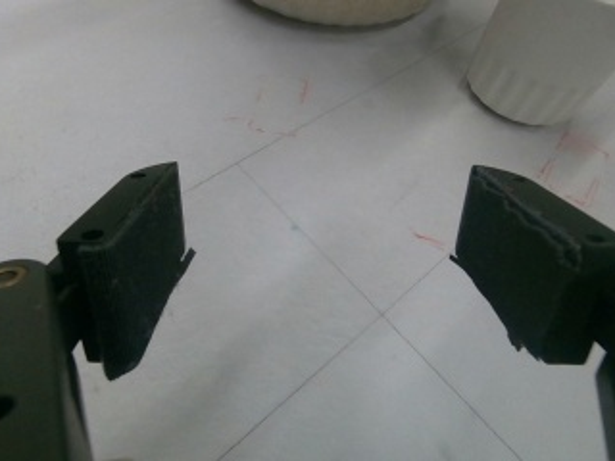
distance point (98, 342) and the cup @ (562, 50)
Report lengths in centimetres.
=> 20.6
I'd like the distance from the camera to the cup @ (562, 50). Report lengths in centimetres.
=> 18.1
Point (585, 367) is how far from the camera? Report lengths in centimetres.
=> 15.7
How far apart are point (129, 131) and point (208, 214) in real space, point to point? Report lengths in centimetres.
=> 6.1
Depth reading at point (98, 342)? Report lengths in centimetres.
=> 7.7
